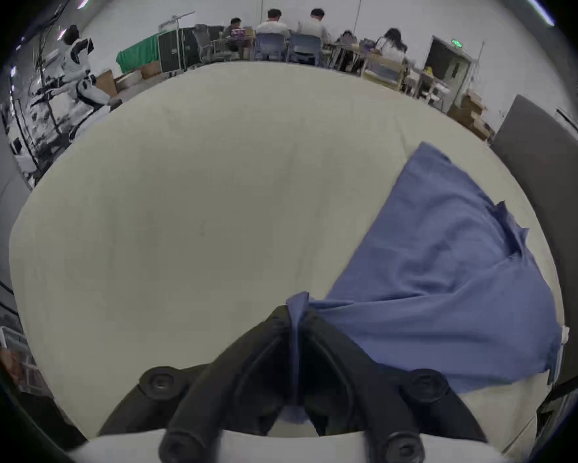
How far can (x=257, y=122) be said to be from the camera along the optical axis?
300 millimetres

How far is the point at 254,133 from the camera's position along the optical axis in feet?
0.92

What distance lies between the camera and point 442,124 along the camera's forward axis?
0.53 meters

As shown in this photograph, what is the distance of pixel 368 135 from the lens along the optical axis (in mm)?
307

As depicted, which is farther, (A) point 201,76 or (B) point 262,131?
(A) point 201,76

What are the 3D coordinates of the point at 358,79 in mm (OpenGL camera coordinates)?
(366, 815, -735)

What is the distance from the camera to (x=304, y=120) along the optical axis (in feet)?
1.02

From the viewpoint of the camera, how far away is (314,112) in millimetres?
343

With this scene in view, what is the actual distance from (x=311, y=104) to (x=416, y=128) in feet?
1.01

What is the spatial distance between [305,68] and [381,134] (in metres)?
0.84

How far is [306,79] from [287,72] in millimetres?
177

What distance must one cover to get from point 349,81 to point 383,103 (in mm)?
311

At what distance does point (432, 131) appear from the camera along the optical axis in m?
0.42

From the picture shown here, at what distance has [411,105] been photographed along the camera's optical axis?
0.58 metres

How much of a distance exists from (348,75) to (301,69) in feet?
0.91

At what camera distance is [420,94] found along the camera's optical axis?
2.31 metres

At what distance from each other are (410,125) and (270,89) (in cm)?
40.7

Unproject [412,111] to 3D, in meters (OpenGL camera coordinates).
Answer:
(0.475, 0.465, -0.515)

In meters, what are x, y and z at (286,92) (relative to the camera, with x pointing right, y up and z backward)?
(-0.009, 0.378, -0.416)

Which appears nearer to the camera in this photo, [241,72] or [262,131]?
[262,131]
